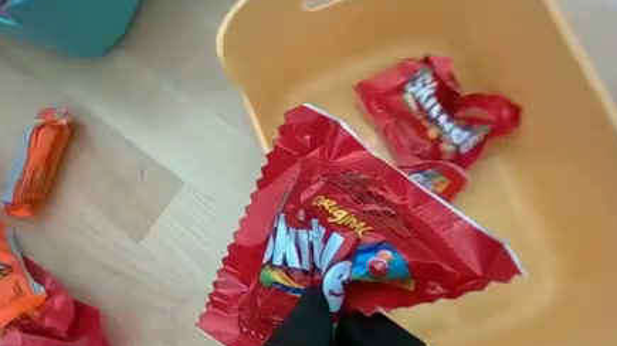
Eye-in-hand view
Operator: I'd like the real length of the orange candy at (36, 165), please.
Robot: 0.073 m
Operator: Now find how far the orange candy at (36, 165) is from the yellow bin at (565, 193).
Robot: 0.300 m
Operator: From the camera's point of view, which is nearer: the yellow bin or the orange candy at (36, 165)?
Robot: the yellow bin
